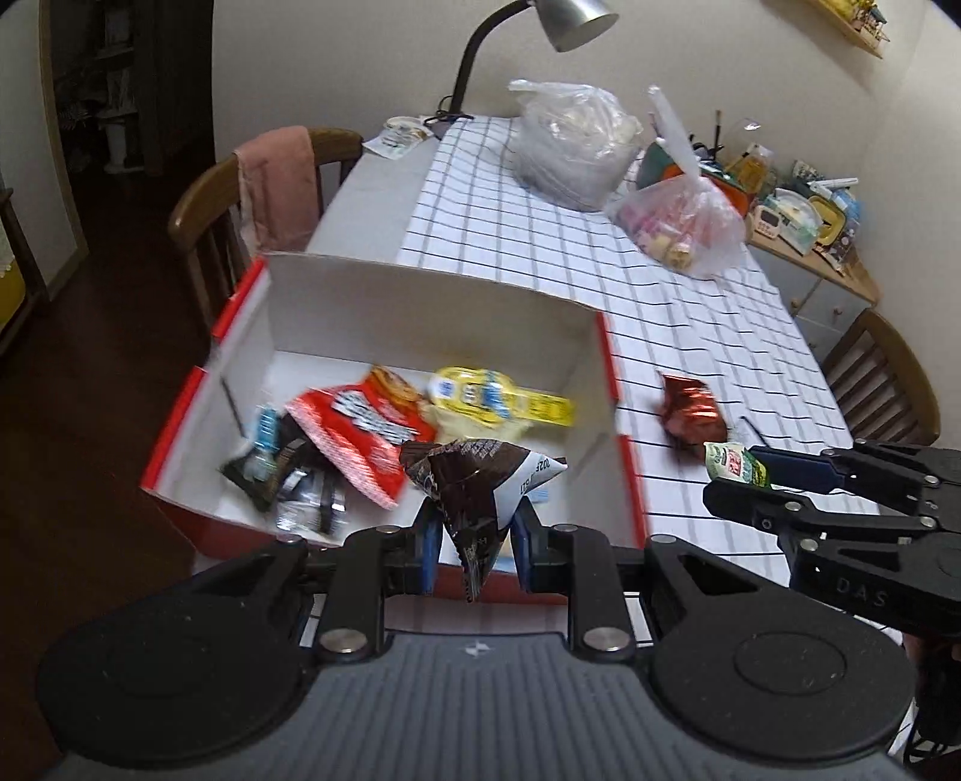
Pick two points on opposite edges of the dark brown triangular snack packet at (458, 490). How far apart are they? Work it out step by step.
True span ≈ 3.9 cm
Edge pixels: (400, 451), (510, 525)
Apparent span = sqrt((510 - 400)^2 + (525 - 451)^2) = 133 px
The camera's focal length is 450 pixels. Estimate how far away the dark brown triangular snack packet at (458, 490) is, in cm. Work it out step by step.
Distance from the camera = focal length * true span / apparent span = 450 * 3.9 / 133 = 13.2 cm
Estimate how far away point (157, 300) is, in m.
1.337
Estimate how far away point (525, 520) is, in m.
0.117
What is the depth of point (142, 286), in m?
1.366
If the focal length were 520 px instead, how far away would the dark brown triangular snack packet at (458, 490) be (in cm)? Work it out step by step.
Distance from the camera = focal length * true span / apparent span = 520 * 3.9 / 133 = 15.2 cm
